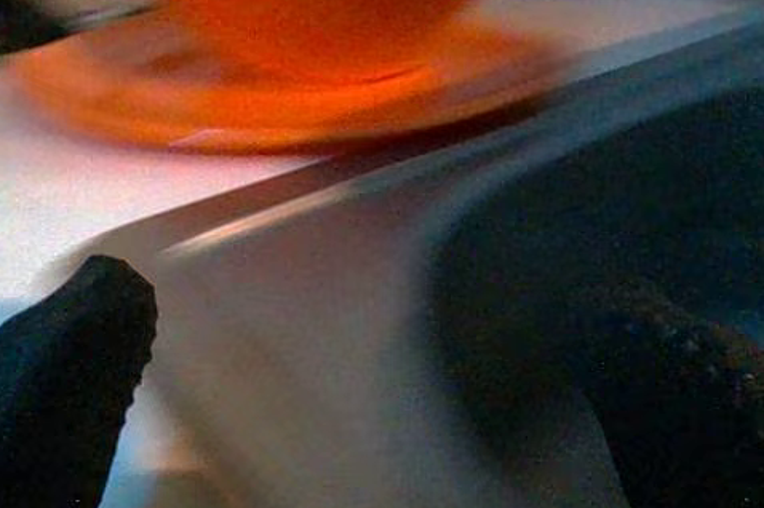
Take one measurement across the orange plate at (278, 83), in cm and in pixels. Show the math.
Real size ~ 19.8 cm
Endpoints: (16, 77), (543, 90)
Size in pixels = sqrt((543 - 16)**2 + (90 - 77)**2) = 527 px
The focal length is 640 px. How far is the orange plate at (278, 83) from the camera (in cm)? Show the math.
Distance = focal length * real size / size in pixels = 640 * 19.8 / 527 = 24.0 cm
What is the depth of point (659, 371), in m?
0.078
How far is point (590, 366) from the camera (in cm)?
9.3
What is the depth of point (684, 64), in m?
0.281
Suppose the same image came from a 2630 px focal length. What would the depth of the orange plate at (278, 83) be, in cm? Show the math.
Distance = focal length * real size / size in pixels = 2630 * 19.8 / 527 = 98.8 cm
